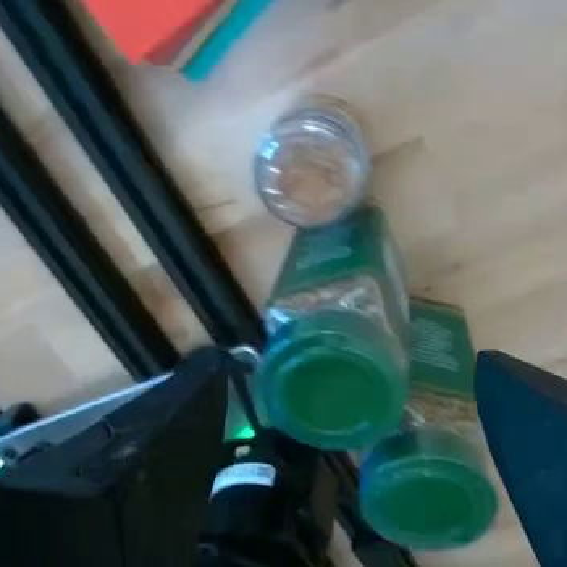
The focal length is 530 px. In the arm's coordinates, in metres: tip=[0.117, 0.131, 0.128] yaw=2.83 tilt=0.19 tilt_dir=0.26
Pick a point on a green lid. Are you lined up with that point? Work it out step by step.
Green lid: at (427, 488)
Where the gripper would land: (373, 194)
Error right in the image ≈ 0.025 m
Error up in the image ≈ -0.065 m
Image right, in the arm's axes = (cos(yaw), sin(yaw)) = (cos(2.83), sin(2.83)) = (-0.952, 0.307)
Image up, in the arm's axes = (-sin(yaw), cos(yaw)) = (-0.307, -0.952)
Move = error right × image right + error up × image up = 0.025 × (-0.952, 0.307) + (-0.065) × (-0.307, -0.952) = (-0.004, 0.070) m
New position = tip + move = (0.117, 0.131) + (-0.004, 0.070) = (0.113, 0.201) m
Length of the move = √((-0.004)² + 0.070²) = 0.070 m
Lined up (within 0.02 m)? 0.070 ≥ 0.02, so no
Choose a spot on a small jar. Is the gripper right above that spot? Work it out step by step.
Small jar: at (312, 163)
Where the gripper would land: (373, 194)
Error right in the image ≈ -0.020 m
Error up in the image ≈ 0.024 m
Image right, in the arm's axes = (cos(yaw), sin(yaw)) = (cos(2.83), sin(2.83)) = (-0.952, 0.307)
Image up, in the arm's axes = (-sin(yaw), cos(yaw)) = (-0.307, -0.952)
Move = error right × image right + error up × image up = -0.020 × (-0.952, 0.307) + 0.024 × (-0.307, -0.952) = (0.012, -0.029) m
New position = tip + move = (0.117, 0.131) + (0.012, -0.029) = (0.129, 0.102) m
Length of the move = √(0.012² + (-0.029)²) = 0.031 m
Lined up (within 0.02 m)? 0.031 ≥ 0.02, so no
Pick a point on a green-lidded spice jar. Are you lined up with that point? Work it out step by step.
Green-lidded spice jar: at (333, 383)
Where the gripper would land: (373, 194)
Error right in the image ≈ -0.006 m
Error up in the image ≈ -0.027 m
Image right, in the arm's axes = (cos(yaw), sin(yaw)) = (cos(2.83), sin(2.83)) = (-0.952, 0.307)
Image up, in the arm's axes = (-sin(yaw), cos(yaw)) = (-0.307, -0.952)
Move = error right × image right + error up × image up = -0.006 × (-0.952, 0.307) + (-0.027) × (-0.307, -0.952) = (0.014, 0.024) m
New position = tip + move = (0.117, 0.131) + (0.014, 0.024) = (0.131, 0.155) m
Length of the move = √(0.014² + 0.024²) = 0.028 m
Lined up (within 0.02 m)? 0.028 ≥ 0.02, so no
